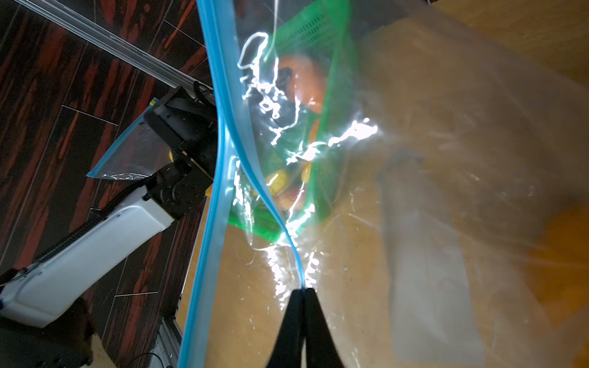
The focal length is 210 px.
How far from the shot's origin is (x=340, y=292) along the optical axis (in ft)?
0.974

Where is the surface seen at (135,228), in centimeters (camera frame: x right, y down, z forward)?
(-21.8, 5.7, 27.6)

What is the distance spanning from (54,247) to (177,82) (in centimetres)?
59.4

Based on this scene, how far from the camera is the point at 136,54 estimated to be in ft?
1.977

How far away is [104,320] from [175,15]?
791mm

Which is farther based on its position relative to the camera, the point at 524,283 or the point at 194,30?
the point at 194,30

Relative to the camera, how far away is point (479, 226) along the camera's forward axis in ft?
0.698

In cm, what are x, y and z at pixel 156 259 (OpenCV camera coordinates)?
(-47.3, 23.9, 68.7)

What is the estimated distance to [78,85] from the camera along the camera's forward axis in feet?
1.792

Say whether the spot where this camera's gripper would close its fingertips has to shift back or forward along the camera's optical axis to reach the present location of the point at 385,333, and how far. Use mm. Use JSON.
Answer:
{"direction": "forward", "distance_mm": 152}

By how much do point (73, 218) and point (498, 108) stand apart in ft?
2.962

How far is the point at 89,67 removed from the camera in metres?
0.558

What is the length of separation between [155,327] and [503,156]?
3.192 ft

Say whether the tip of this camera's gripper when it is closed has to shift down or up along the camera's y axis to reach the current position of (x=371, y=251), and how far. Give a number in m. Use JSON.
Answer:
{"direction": "down", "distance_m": 0.037}

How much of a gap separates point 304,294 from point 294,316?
0.013 meters

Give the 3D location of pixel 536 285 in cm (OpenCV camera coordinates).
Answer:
(20.7, 8.3, 17.8)

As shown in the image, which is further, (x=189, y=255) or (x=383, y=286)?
(x=189, y=255)

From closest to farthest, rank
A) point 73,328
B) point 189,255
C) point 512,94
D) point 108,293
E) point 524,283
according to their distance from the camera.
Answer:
point 524,283 < point 512,94 < point 73,328 < point 108,293 < point 189,255

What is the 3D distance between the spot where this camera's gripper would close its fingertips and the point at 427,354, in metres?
0.217

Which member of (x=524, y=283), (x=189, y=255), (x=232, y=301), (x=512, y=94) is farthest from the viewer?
(x=189, y=255)

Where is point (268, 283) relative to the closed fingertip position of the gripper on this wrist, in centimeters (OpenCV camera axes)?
(-5.7, 13.2, 30.4)

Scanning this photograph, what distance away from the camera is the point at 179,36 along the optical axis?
50.5 cm

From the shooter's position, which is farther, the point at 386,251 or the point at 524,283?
the point at 386,251

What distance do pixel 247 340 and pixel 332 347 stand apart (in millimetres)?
433

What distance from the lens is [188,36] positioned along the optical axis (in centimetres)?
49.8

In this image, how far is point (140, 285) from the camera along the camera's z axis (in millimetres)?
660

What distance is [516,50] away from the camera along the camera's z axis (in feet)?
0.738
